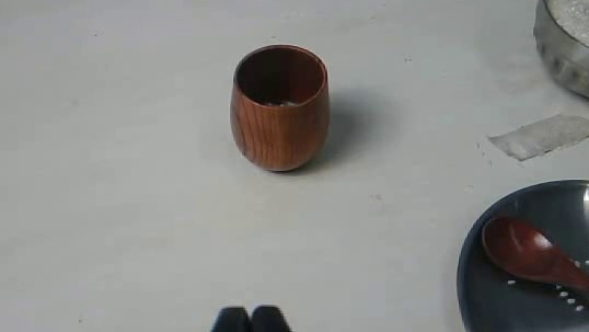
**Question:** Which of the bowl seen at column 567, row 58 and the spoon seen at column 516, row 245 is at the front, depth-wise?
A. the spoon
B. the bowl
**Answer:** A

**Question:** Edge to edge, how wide is the cup seen at column 270, row 94?
A. 0.07 metres
B. 0.04 metres
C. 0.12 metres
**Answer:** A

**Question:** How far does the cup seen at column 270, row 94 lie from the point of view of this shot?
A. 1.83 metres
B. 0.88 metres
C. 0.43 metres
D. 0.21 metres
**Answer:** C

